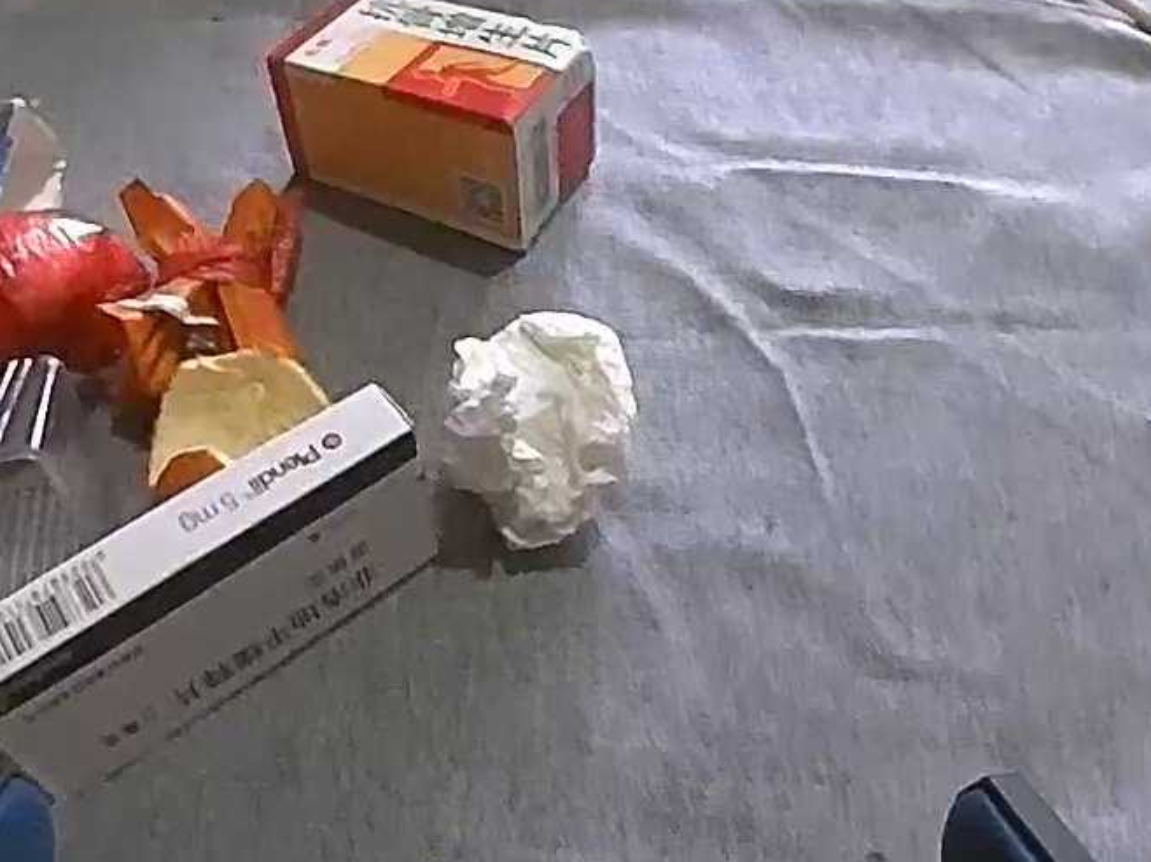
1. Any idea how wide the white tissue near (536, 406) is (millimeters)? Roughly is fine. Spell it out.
thirty-nine millimetres
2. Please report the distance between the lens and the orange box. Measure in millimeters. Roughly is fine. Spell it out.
two hundred seventy millimetres
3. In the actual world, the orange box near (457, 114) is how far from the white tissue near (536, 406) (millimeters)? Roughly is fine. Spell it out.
eighty-nine millimetres
